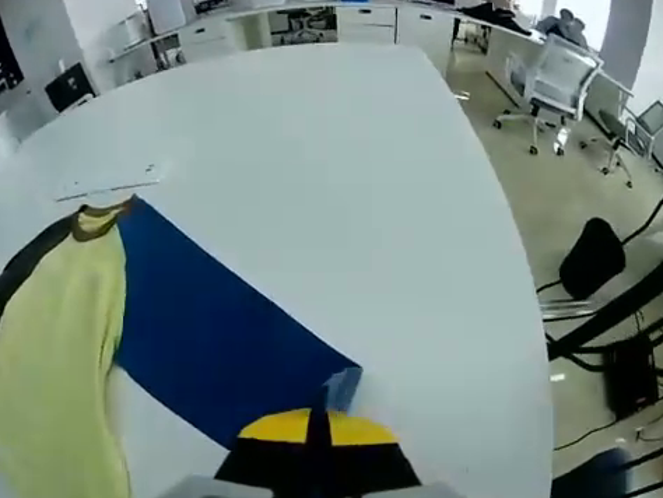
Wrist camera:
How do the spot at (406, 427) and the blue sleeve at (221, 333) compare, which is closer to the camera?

spot at (406, 427)

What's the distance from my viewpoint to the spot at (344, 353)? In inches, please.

8.4

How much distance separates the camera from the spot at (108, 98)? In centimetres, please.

67.3

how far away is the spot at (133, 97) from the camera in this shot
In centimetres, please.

61.1

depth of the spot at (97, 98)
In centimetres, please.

71.9

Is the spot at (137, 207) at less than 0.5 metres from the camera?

Yes.

